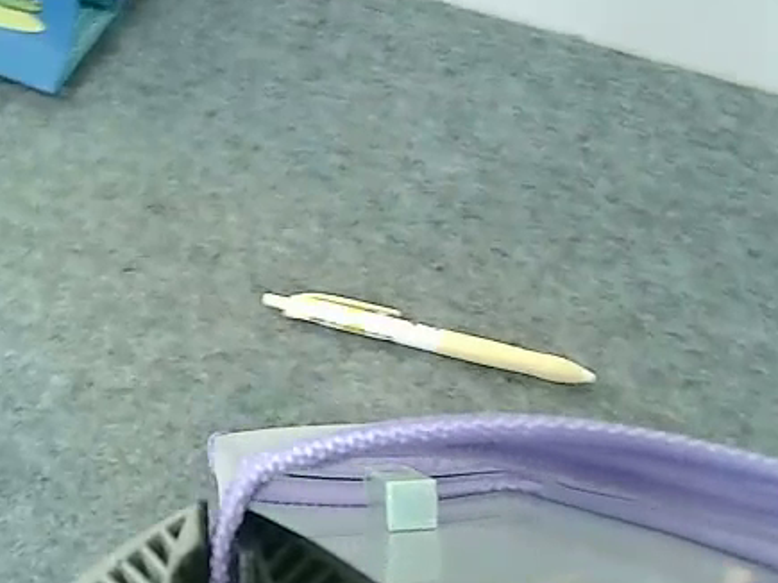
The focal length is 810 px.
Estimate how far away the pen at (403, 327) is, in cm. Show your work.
Physical size: about 14.6 cm
Edges: (266, 294), (594, 375)
Size in the image = sqrt((594 - 266)^2 + (375 - 294)^2) = 338 px
Distance = focal length * physical size / size in the image = 810 * 14.6 / 338 = 35.0 cm
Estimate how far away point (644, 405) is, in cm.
34.6
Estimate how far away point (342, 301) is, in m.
0.36
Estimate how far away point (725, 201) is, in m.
0.40
